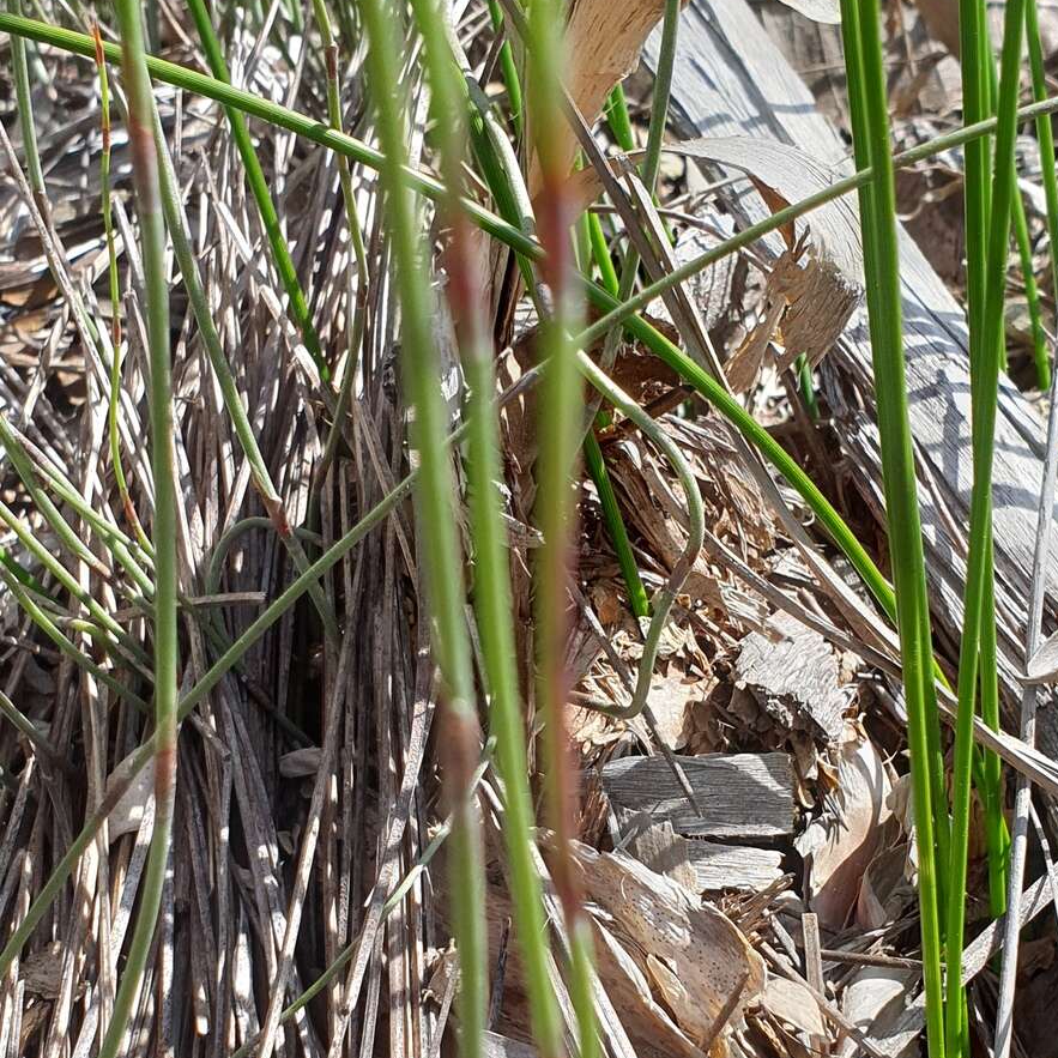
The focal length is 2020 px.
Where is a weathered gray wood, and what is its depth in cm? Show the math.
Pixel: (708, 797)
Opposite edges: (605, 787), (791, 799)
Size in pixels = √((791 - 605)² + (799 - 787)²) = 186 px
True size ≈ 3.7 cm
Depth = focal length · true size / size in pixels = 2020 · 3.7 / 186 = 40.2 cm
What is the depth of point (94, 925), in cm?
38.0
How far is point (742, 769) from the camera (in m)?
0.398
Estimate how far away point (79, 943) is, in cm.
37.9
